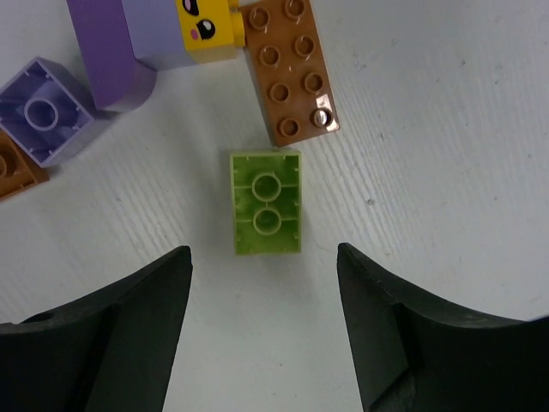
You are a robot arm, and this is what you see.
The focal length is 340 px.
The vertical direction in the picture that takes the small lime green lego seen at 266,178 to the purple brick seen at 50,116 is up.
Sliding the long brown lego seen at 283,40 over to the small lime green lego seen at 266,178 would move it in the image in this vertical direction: down.
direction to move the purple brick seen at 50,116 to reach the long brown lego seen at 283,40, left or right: right
